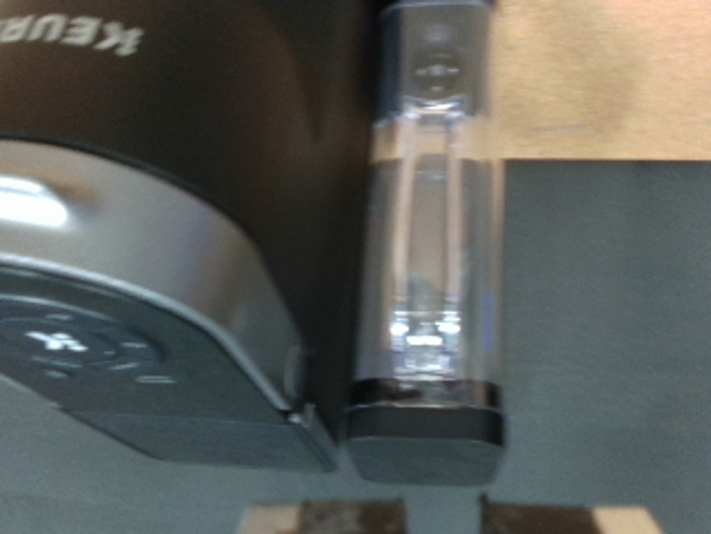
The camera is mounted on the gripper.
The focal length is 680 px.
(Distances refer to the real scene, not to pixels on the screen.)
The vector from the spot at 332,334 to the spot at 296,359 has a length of 5.3 cm.
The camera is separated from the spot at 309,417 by 31.2 cm.
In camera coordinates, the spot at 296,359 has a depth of 28.9 cm.
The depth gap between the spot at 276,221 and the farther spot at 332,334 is 9.7 cm.
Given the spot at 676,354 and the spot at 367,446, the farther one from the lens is the spot at 676,354.
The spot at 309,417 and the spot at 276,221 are 11.0 cm apart.
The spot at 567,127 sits 57.4 cm from the camera.
